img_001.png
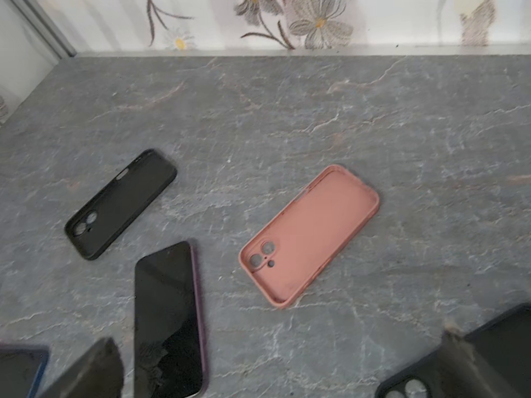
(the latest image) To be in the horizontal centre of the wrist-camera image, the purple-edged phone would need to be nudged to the right.
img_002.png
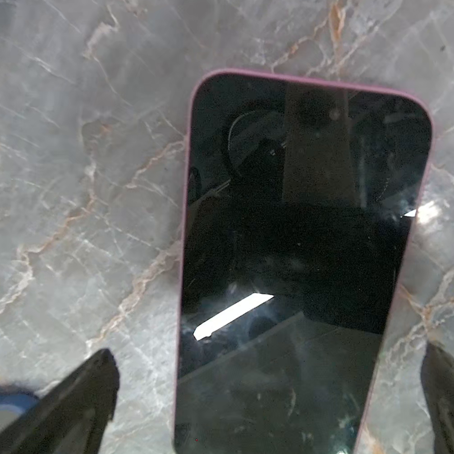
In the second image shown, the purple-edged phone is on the right.
